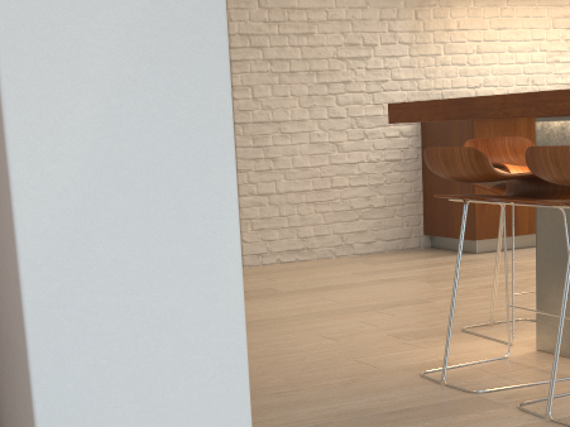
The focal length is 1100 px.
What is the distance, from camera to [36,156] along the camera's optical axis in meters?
2.04

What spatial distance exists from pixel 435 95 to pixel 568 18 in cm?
119

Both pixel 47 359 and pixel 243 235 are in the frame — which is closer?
pixel 47 359

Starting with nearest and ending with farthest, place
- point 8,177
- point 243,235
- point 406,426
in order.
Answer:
point 8,177, point 406,426, point 243,235

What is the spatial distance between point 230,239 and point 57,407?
18.7 inches

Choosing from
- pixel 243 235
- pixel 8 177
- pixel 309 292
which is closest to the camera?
pixel 8 177

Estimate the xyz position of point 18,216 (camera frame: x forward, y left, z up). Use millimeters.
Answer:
(2030, 488, -7)

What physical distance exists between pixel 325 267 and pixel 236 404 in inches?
179

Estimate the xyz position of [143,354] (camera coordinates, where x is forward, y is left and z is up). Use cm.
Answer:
(214, 28, -28)

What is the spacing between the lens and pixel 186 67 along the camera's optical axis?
2157 millimetres

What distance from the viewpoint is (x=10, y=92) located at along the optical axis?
202cm

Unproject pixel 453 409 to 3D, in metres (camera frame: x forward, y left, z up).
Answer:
(3.26, -0.50, -0.59)

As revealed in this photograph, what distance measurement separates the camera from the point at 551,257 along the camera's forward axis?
3924mm

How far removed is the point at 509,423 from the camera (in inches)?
121

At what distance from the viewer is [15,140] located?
2022 mm

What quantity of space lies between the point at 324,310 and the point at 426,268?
143 centimetres

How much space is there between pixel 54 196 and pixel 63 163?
0.06 m

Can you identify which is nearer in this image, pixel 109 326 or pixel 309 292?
pixel 109 326

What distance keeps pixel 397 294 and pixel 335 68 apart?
2087 mm

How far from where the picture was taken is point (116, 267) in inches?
83.2

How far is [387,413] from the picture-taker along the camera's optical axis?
10.7ft

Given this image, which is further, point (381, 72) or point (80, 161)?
point (381, 72)

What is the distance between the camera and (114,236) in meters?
2.11
